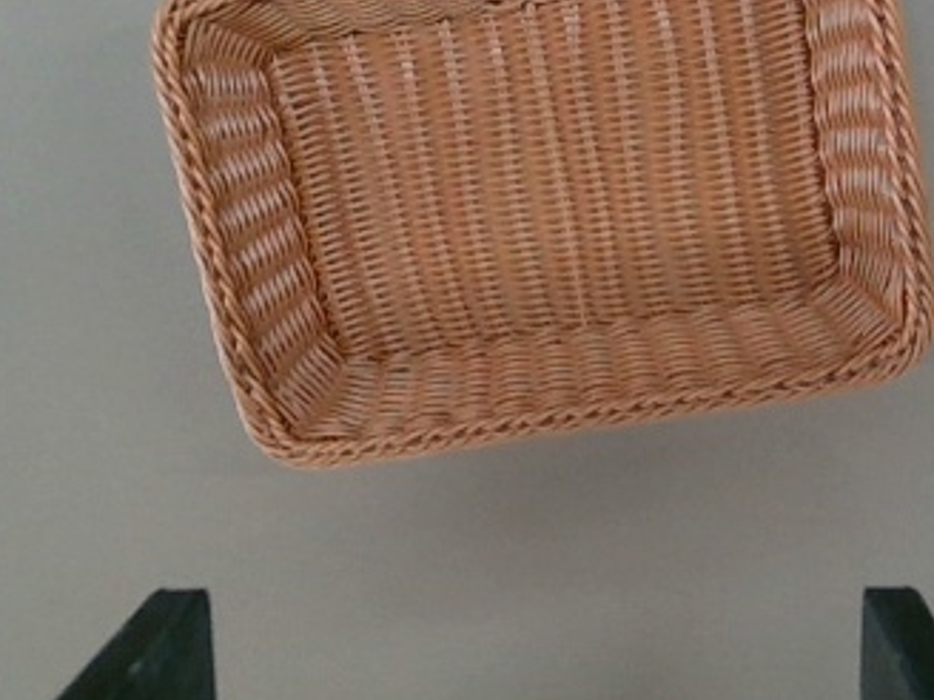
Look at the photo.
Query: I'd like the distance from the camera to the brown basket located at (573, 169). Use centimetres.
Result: Approximately 58.0 cm
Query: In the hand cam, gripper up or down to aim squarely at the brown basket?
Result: Up
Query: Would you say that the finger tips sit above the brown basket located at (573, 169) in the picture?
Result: No
